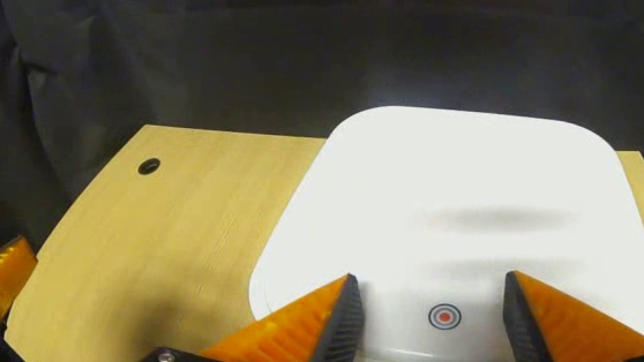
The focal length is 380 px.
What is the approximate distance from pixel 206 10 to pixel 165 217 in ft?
1.23

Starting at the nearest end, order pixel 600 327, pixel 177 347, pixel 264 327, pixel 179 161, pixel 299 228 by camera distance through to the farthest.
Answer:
pixel 600 327 → pixel 264 327 → pixel 299 228 → pixel 177 347 → pixel 179 161

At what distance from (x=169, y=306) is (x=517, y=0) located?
62.5cm

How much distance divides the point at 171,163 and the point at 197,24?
1.036 ft

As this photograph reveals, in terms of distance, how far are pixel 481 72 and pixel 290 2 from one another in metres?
0.27

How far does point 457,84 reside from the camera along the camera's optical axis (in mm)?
445

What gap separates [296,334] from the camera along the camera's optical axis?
0.12m

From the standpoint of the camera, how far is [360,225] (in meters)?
0.21

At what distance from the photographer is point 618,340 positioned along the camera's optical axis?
0.245 feet

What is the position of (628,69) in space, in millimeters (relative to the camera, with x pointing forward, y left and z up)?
(327, -380, 151)

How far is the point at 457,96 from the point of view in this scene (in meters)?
0.46

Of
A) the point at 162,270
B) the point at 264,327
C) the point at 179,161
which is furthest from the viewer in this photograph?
the point at 179,161

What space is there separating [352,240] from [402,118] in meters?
0.11

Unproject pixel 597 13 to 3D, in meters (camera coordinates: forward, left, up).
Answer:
(0.283, -0.295, 0.207)

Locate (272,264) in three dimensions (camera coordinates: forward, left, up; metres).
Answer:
(0.190, 0.027, -0.050)

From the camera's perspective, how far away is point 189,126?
29.70 inches

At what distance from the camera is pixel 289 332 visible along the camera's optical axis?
11.7 centimetres

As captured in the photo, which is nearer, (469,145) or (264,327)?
(264,327)

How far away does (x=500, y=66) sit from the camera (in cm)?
39.6

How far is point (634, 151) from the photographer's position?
1.474ft

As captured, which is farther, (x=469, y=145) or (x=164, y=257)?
(x=164, y=257)

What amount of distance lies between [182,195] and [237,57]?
282 millimetres

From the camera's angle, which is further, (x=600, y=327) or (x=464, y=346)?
(x=464, y=346)
